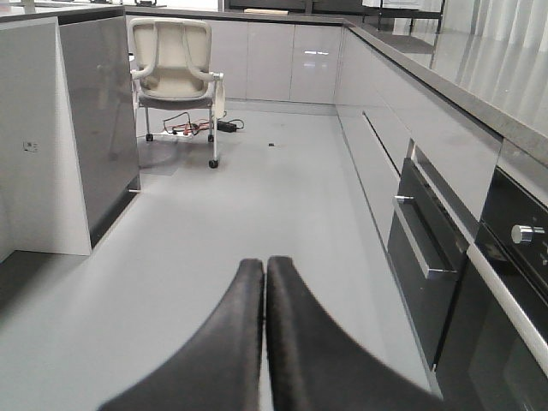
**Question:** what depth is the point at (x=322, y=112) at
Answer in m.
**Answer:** Estimated at 4.01 m.

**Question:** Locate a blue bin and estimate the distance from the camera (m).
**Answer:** This image doesn't seem to have a blue bin in it.

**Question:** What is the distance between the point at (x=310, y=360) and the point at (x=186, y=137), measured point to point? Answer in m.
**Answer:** They're about 3.21 m apart.

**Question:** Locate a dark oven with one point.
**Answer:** (x=504, y=291)

